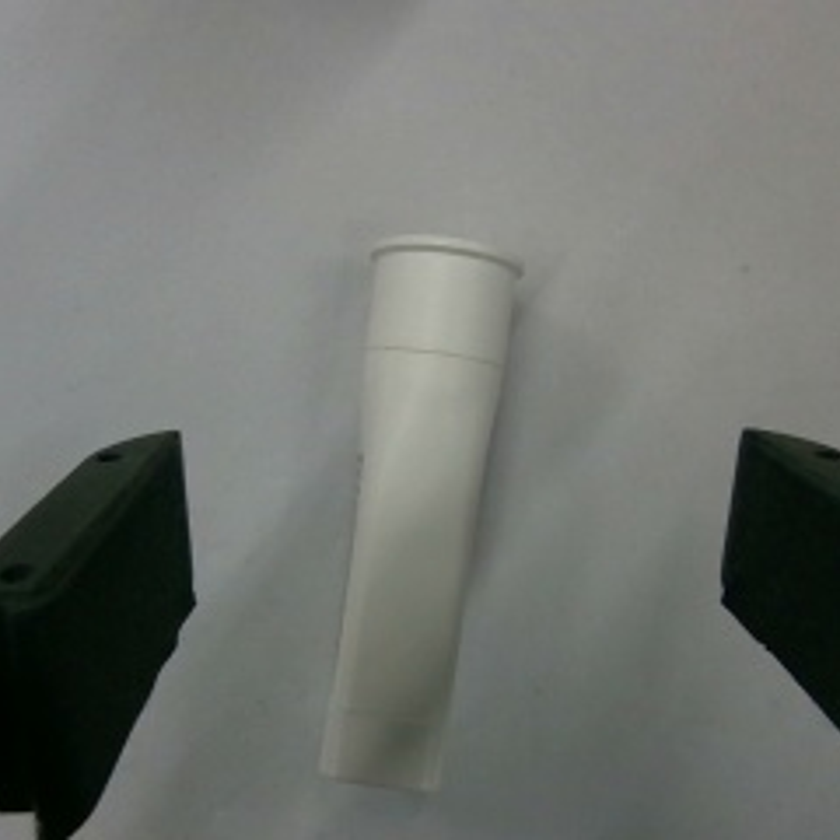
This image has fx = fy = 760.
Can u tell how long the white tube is 0.091 m or so.
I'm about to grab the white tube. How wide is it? The white tube: about 0.020 m.
